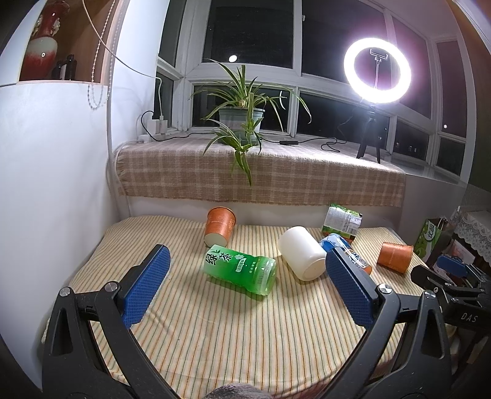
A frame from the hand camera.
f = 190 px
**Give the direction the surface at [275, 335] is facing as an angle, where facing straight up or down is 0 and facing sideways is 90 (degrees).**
0

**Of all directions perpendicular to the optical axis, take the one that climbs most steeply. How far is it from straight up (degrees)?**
24

